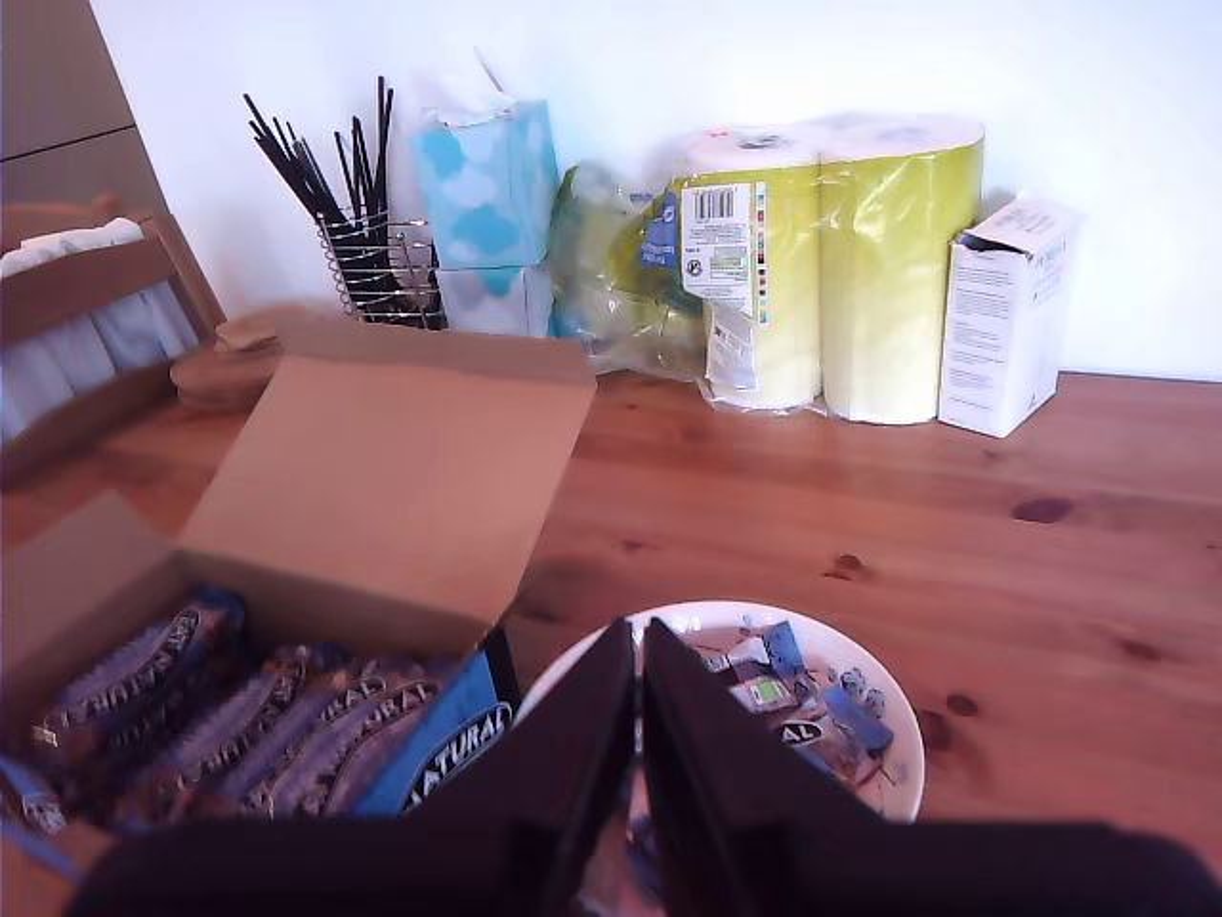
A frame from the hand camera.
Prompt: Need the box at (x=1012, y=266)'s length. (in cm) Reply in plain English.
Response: I make the box at (x=1012, y=266) about 17.8 centimeters.

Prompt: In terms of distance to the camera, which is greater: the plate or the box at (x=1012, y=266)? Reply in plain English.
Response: The box sits farther back.

